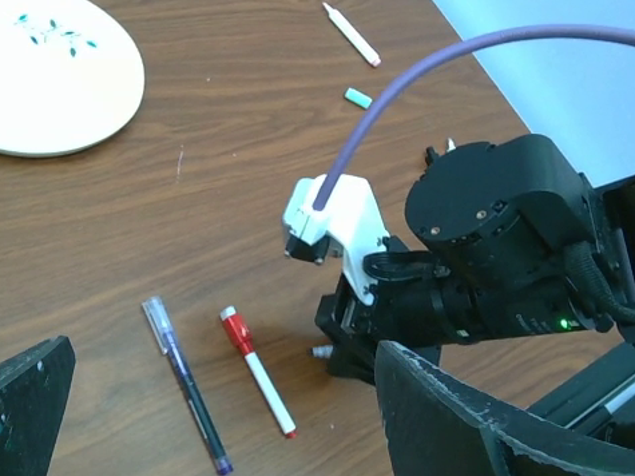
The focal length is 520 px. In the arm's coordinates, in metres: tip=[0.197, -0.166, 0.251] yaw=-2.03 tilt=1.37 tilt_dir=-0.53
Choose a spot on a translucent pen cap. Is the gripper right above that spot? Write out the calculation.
Translucent pen cap: pixel (154, 308)
Going straight down, the gripper lands at: (118, 471)
Error right in the picture: about 0.013 m
Error up in the picture: about 0.118 m
Picture right, in the arm's axes = (cos(yaw), sin(yaw)) = (cos(-2.03), sin(-2.03)) = (-0.443, -0.896)
Picture up, in the arm's axes = (-sin(yaw), cos(yaw)) = (0.896, -0.443)
Move = error right * picture right + error up * picture up = 0.013 * (-0.443, -0.896) + 0.118 * (0.896, -0.443) = (0.100, -0.064) m
New position = tip + move = (0.197, -0.166) + (0.100, -0.064) = (0.297, -0.230) m
Distance to move = sqrt(0.100^2 + (-0.064)^2) = 0.119 m
Lined up (within 0.02 m)? 0.119 >= 0.02, so no
